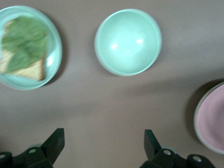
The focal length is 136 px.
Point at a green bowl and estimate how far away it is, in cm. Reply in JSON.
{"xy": [128, 42], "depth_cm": 32.8}
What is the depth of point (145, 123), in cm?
37.4
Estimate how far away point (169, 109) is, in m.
0.362
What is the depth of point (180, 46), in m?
0.331
